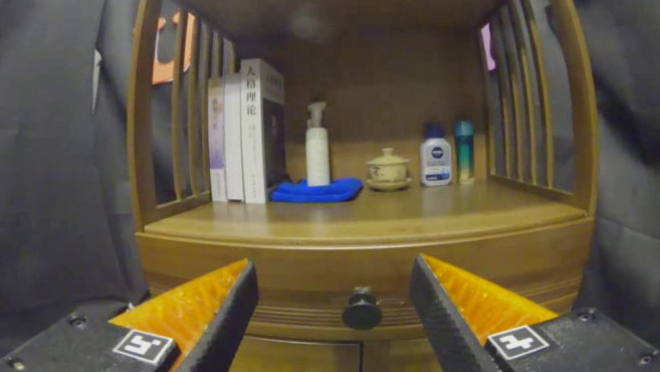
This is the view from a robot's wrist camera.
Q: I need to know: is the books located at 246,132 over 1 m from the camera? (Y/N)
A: N
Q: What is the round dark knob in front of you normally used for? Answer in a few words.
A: Pulling the drawer open
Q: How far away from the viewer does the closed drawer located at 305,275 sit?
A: 0.323 m
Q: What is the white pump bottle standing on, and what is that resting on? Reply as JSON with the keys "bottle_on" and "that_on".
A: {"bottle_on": "blue cloth", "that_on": "wooden shelf"}
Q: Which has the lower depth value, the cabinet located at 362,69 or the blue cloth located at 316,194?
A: the blue cloth
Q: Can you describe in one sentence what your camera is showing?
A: My orange and black gripper fingers are in front of a brown wooden cabinet with a drawer, and its open shelf holds books, a few bottles, a blue cloth and a small lidded bowl.
